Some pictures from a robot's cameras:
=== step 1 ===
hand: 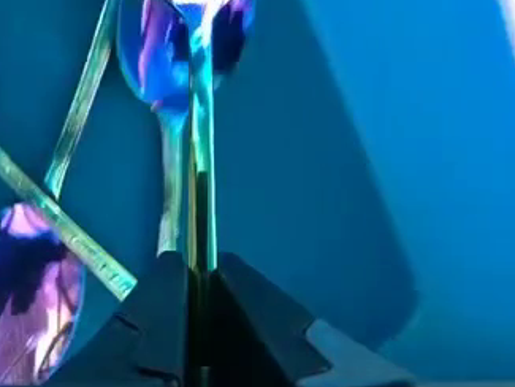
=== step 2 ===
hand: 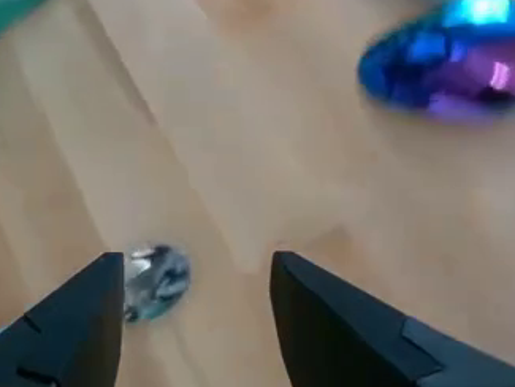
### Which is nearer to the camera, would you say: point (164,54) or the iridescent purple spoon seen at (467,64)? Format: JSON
{"value": "iridescent purple spoon seen at (467,64)"}

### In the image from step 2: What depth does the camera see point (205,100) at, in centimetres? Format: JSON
{"value_cm": 21.9}

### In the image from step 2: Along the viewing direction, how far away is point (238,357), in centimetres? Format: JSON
{"value_cm": 19.3}

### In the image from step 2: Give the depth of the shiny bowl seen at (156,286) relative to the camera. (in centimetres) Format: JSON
{"value_cm": 19.3}

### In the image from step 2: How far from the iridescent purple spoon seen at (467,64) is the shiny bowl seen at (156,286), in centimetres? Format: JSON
{"value_cm": 13.4}

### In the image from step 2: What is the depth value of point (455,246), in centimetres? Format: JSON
{"value_cm": 19.1}

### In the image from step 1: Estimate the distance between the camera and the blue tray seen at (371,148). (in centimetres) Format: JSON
{"value_cm": 20.8}

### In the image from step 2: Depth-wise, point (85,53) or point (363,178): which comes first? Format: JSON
{"value": "point (363,178)"}

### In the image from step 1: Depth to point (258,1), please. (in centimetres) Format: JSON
{"value_cm": 18.4}

